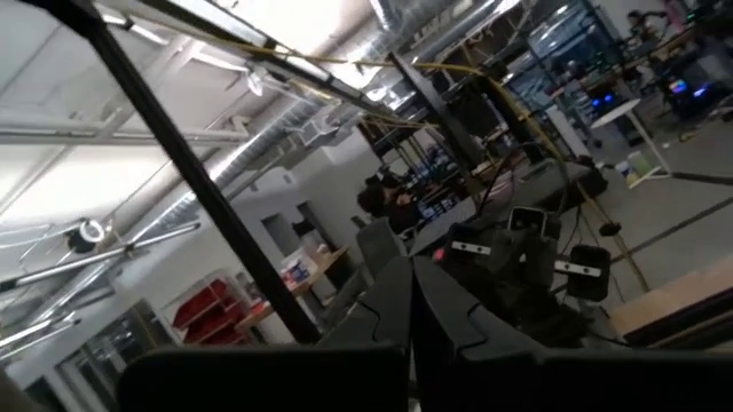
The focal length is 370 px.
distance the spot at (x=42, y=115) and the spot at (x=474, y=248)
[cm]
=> I get 334.8 centimetres.
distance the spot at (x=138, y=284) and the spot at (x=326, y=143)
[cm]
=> I get 327.0 centimetres.
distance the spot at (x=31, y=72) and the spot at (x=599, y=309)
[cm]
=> I get 330.0 centimetres.
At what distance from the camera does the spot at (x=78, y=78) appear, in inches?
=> It's 103.9 inches away.
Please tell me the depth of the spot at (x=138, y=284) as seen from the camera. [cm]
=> Close to 508.7 centimetres.
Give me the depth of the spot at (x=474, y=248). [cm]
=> 48.0 centimetres or so.
